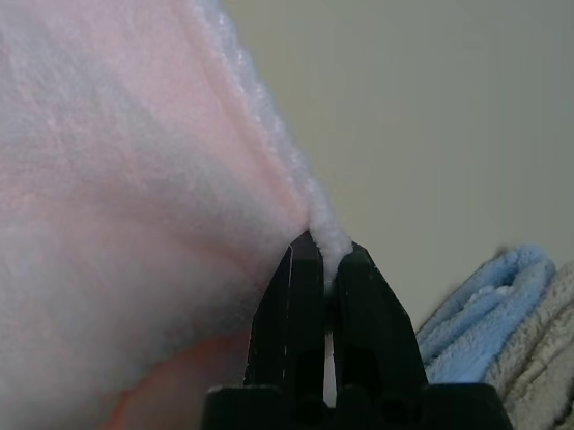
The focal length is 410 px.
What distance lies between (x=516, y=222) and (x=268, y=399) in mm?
245

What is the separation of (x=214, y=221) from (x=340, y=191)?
7.4 cm

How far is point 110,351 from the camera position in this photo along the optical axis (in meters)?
0.107

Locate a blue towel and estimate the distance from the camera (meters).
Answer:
(482, 313), 0.176 meters

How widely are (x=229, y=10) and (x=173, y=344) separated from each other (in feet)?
0.409

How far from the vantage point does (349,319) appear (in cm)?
8.8

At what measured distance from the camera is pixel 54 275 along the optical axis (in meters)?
0.102

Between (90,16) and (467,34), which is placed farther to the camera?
(467,34)

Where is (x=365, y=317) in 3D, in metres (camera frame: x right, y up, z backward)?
(0.017, -0.022, -0.088)

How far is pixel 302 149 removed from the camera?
0.557ft

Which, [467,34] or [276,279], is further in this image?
[467,34]

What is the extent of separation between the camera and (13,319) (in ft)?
0.315

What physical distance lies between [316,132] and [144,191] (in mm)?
87

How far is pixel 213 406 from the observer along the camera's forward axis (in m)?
0.063

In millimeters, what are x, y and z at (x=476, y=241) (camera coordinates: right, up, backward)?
(107, -15, -231)

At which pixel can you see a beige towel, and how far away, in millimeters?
(565,370), 142 millimeters

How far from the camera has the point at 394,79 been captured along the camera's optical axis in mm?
209

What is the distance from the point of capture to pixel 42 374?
0.321ft

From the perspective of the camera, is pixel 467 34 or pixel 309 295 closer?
pixel 309 295
